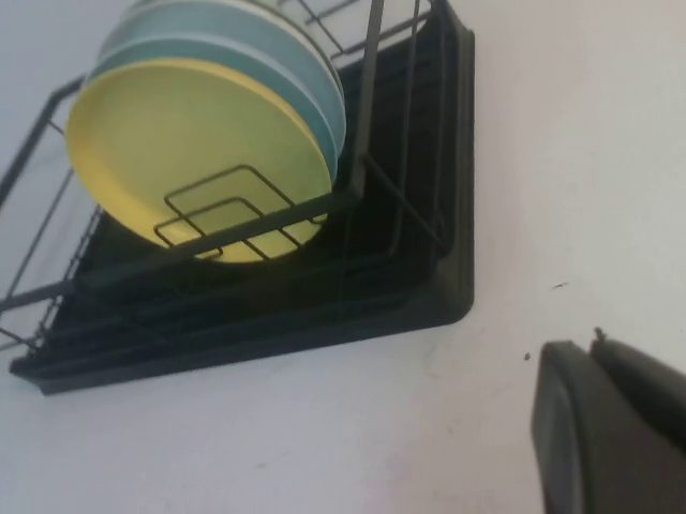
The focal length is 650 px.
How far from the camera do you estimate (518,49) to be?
1.658 ft

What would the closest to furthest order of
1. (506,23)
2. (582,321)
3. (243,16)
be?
1. (582,321)
2. (243,16)
3. (506,23)

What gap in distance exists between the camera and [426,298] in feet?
1.238

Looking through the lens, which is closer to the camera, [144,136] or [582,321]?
[582,321]

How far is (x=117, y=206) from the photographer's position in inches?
19.54

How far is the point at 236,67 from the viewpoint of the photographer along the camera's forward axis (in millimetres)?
404

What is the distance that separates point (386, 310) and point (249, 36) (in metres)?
0.196

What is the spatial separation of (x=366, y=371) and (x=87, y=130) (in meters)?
0.256

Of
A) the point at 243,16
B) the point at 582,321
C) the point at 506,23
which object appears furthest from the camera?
the point at 506,23

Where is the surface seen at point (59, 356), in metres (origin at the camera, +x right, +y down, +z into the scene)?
(-0.247, 0.083, 0.586)

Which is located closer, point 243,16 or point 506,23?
point 243,16

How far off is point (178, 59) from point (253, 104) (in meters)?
0.052

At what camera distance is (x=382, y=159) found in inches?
18.10

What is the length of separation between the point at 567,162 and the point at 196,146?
247 mm

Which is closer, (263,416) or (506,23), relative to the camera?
(263,416)

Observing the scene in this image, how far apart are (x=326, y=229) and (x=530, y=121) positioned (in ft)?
0.526

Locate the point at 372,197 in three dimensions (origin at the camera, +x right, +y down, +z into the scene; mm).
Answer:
(26, -46, 442)

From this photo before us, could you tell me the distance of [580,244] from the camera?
0.373 m

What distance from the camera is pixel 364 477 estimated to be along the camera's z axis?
0.367 metres

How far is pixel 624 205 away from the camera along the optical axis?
14.64 inches

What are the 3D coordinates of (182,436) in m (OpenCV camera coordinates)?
(-0.109, 0.124, 0.469)

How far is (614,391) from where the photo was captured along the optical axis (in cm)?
9.3

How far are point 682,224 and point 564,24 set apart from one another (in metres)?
0.217
